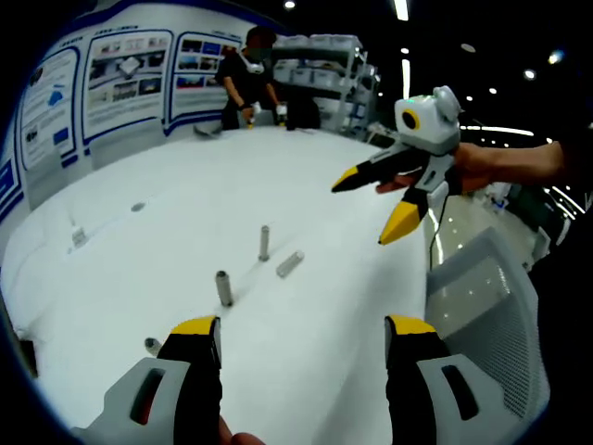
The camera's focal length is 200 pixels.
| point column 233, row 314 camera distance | 21 centimetres |
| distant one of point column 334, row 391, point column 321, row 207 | point column 321, row 207 |
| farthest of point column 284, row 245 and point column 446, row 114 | point column 284, row 245 |
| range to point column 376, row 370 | 17 centimetres |
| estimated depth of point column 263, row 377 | 16 centimetres |
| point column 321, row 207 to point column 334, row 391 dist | 37 centimetres |
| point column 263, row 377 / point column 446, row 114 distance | 34 centimetres |
